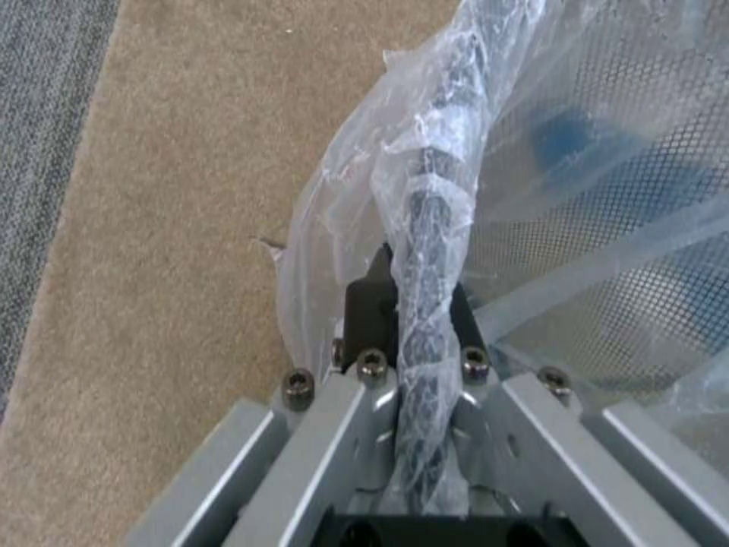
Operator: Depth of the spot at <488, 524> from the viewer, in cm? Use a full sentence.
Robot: The spot at <488, 524> sits 6.5 cm from the camera.
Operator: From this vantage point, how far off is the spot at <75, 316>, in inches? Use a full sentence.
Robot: The z-distance from the camera to the spot at <75, 316> is 13.0 in.
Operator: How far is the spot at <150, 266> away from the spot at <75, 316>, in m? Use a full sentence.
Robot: The vector from the spot at <150, 266> to the spot at <75, 316> has a length of 0.071 m.
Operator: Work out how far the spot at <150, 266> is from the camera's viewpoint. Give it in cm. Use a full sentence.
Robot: The estimated depth of the spot at <150, 266> from the camera is 34.9 cm.
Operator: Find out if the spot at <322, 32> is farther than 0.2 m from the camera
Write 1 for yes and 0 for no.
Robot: 1
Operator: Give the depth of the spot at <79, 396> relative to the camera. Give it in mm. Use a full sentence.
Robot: Along the camera's viewing axis, the spot at <79, 396> is 326 mm out.
